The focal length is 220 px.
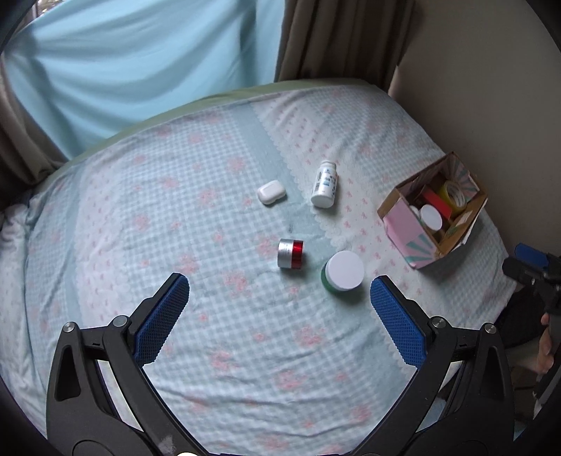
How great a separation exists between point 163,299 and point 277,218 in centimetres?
36.6

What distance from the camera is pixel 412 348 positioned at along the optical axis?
62 mm

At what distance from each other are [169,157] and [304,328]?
0.515 metres

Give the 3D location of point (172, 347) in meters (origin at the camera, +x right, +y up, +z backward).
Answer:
(-0.197, -0.241, -0.302)

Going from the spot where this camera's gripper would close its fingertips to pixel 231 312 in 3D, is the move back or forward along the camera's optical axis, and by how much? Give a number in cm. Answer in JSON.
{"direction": "forward", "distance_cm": 21.9}

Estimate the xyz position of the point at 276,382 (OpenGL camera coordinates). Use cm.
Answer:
(-0.8, -28.5, -28.8)

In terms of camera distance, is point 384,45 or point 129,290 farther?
point 384,45

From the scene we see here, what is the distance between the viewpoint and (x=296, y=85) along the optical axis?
69.7cm

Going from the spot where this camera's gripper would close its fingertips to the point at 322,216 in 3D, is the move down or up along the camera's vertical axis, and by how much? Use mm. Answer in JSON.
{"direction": "up", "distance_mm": 32}

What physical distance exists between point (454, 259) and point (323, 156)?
43.4 cm

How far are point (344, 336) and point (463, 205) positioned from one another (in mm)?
473

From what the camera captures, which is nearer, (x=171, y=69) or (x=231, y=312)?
(x=231, y=312)

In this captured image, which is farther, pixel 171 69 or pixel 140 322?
pixel 171 69

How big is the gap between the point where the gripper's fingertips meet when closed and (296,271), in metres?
0.275

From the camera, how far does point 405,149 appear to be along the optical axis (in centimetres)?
57.1

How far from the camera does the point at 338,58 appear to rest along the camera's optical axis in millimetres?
737

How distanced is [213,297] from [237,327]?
0.070m

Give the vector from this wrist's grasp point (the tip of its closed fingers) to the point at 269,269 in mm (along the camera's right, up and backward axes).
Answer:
(-22, -66, -263)

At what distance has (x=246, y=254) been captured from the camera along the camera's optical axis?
1.330 feet

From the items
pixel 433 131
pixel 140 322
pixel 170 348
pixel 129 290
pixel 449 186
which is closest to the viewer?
pixel 140 322

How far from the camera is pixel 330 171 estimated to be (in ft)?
1.501

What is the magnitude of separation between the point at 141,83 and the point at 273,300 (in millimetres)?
939

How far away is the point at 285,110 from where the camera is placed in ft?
2.015

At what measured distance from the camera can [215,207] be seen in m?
0.447

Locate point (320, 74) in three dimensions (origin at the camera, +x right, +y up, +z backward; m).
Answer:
(0.175, 0.612, -0.789)

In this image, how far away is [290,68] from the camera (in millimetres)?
725

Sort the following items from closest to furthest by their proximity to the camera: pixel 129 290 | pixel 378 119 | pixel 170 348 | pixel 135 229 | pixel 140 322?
pixel 140 322 → pixel 170 348 → pixel 129 290 → pixel 135 229 → pixel 378 119
